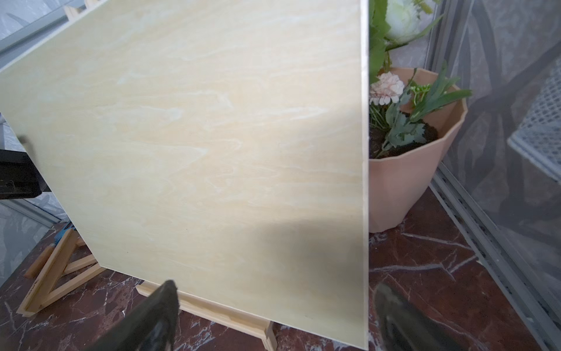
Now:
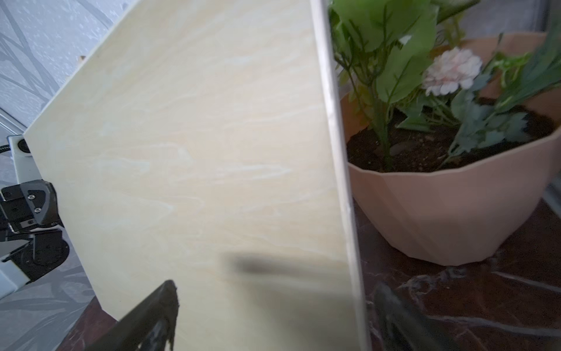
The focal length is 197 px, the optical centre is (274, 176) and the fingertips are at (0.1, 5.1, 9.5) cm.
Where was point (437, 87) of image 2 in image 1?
[377, 99]
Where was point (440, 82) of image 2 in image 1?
[379, 96]
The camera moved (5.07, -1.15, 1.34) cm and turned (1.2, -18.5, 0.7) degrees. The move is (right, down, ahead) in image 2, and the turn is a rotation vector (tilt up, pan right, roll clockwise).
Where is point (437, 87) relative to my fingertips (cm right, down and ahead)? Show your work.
Same point in image 1: (377, 99)
Lens distortion: small
With the camera's turn undone = (377, 99) rotated by (-1.2, 18.5, -0.7) degrees = (476, 81)
Disparity in x = 476 - 437 = 39 px
Pixels from centre = 476 - 274 = 202 px
Depth = (focal length * move right - pixels from centre * move ahead) / disparity = (197 * 5.07 - 202 * 1.34) / 39 = (998.79 - 270.68) / 39 = 728.11 / 39 = 18.7 cm
Right of the camera ~ 15.6 cm
Down from the camera ~ -7.9 cm
Offset = (right, down, depth) - fingertips = (15.6, -7.9, 18.7) - (0.1, 5.1, 9.5) = (15.5, -13.0, 9.2) cm
Would closing now pinch that exact spot? no
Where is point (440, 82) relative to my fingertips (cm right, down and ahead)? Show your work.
Same point in image 1: (379, 96)
Lens distortion: small
With the camera's turn undone = (379, 96) rotated by (-1.2, 18.5, -0.7) degrees = (479, 77)
Disparity in x = 479 - 440 = 39 px
Pixels from centre = 479 - 274 = 205 px
Depth = (focal length * move right - pixels from centre * move ahead) / disparity = (197 * 5.07 - 205 * 1.34) / 39 = (998.79 - 274.7) / 39 = 724.09 / 39 = 18.6 cm
Right of the camera ~ 15.8 cm
Down from the camera ~ -8.3 cm
Offset = (right, down, depth) - fingertips = (15.8, -8.3, 18.6) - (0.1, 5.1, 9.5) = (15.7, -13.4, 9.1) cm
Would closing now pinch that exact spot? no
